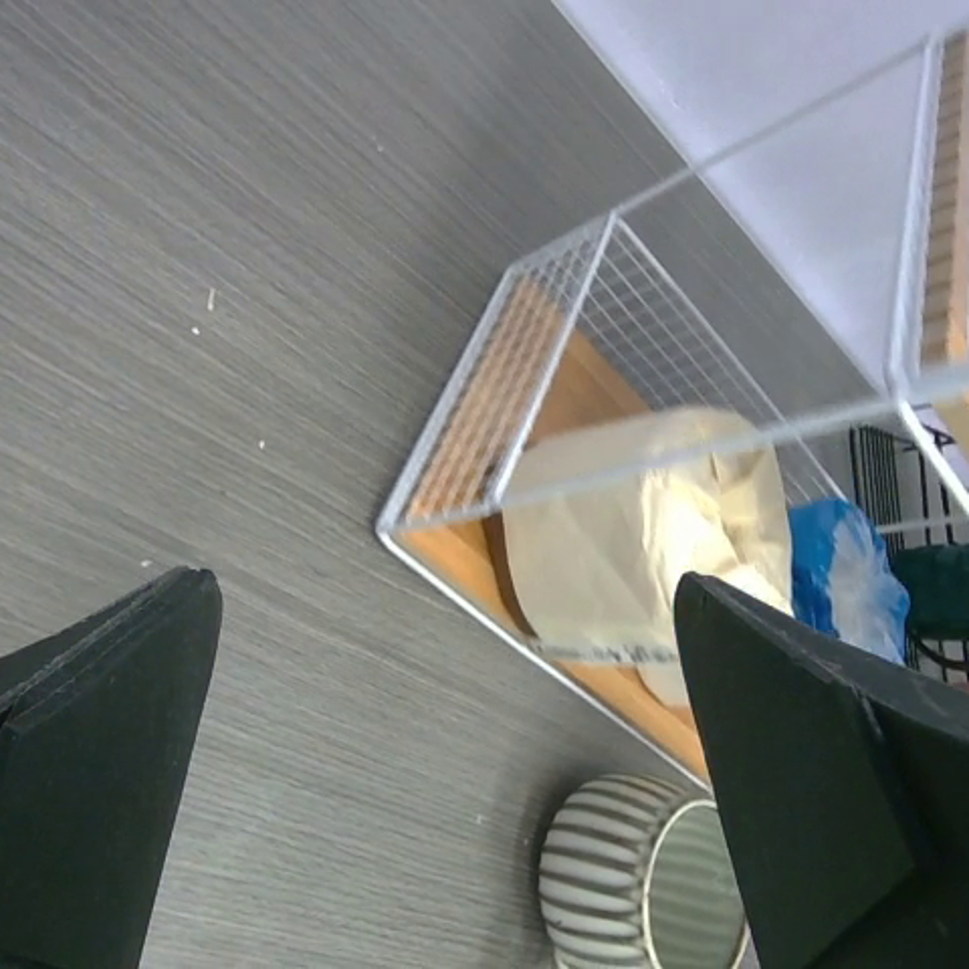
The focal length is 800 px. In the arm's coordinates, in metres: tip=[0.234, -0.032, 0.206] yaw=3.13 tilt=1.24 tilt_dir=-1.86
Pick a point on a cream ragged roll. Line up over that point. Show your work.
Cream ragged roll: pixel (598, 556)
Where the gripper would land: (115, 642)
Offset right in the image ~ 0.179 m
Offset up in the image ~ 0.042 m
Image right, in the arm's axes = (cos(yaw), sin(yaw)) = (cos(3.13), sin(3.13)) = (-1.000, 0.012)
Image up, in the arm's axes = (-sin(yaw), cos(yaw)) = (-0.012, -1.000)
Move = offset right * image right + offset up * image up = 0.179 * (-1.000, 0.012) + 0.042 * (-0.012, -1.000) = (-0.180, -0.040) m
New position = tip + move = (0.234, -0.032) + (-0.180, -0.040) = (0.054, -0.072) m
Length of the move = sqrt((-0.180)**2 + (-0.040)**2) = 0.184 m
Lined up before the move (within 0.02 m)? 0.184 >= 0.02, so no
